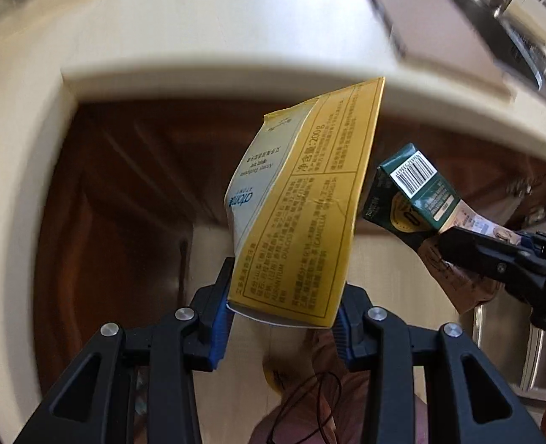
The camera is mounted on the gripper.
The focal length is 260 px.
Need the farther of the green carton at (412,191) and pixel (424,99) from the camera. pixel (424,99)
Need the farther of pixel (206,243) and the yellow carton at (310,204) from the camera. pixel (206,243)
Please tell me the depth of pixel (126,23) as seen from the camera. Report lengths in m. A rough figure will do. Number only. 0.16
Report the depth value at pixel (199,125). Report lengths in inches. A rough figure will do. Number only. 8
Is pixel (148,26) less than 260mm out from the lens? yes
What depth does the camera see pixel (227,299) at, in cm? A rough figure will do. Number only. 9
